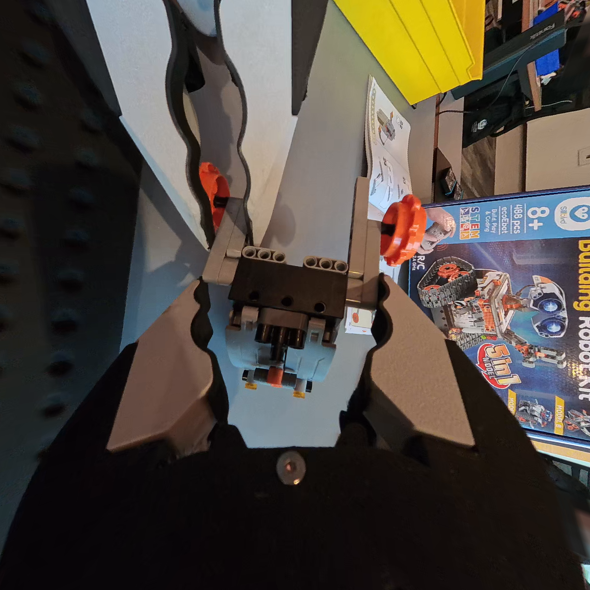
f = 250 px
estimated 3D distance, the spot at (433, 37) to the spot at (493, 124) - 2486 millimeters
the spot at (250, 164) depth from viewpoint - 108 millimeters
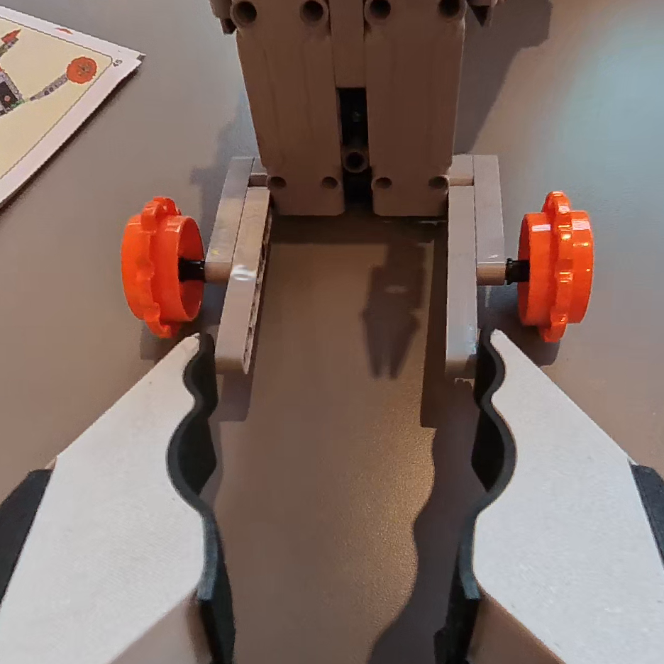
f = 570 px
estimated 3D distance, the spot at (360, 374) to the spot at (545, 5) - 179 millimeters
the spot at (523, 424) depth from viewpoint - 97 millimeters
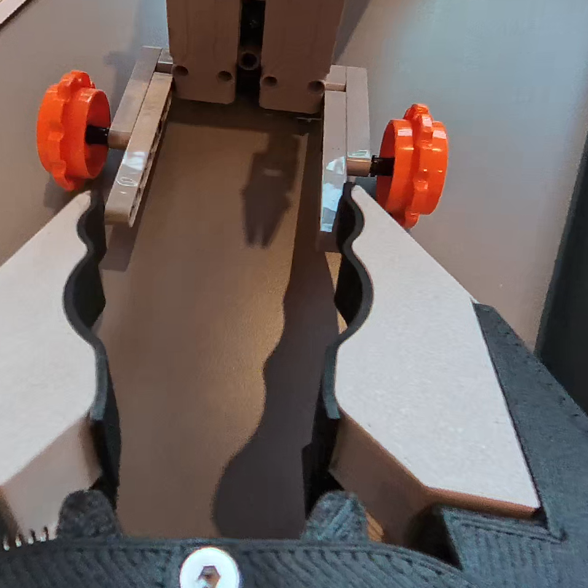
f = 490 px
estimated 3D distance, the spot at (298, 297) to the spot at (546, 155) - 113 millimeters
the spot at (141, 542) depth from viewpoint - 55 millimeters
